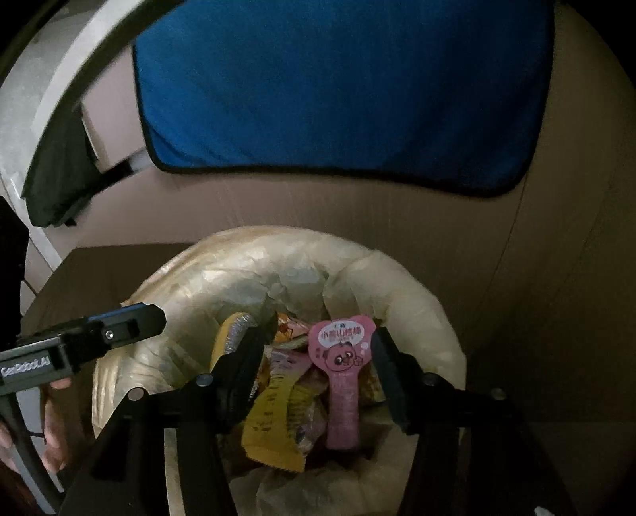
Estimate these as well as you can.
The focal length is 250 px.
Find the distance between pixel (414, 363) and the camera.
8.3 centimetres from the camera.

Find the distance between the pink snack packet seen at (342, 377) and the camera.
13.4 centimetres from the camera.

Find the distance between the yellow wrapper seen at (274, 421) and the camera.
11.0 centimetres from the camera.

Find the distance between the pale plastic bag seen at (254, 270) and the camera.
19.2 centimetres from the camera.

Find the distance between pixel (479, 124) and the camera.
12.5 centimetres from the camera.

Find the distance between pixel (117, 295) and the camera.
24.7 centimetres from the camera.

